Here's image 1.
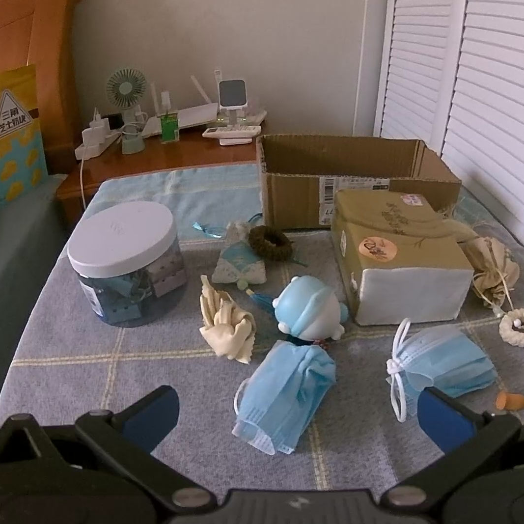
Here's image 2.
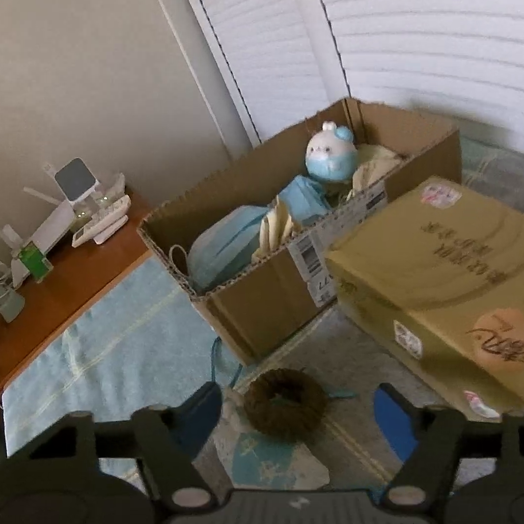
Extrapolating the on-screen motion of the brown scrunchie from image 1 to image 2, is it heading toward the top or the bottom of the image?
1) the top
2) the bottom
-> 2
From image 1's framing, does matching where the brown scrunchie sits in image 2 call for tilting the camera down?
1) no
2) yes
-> 1
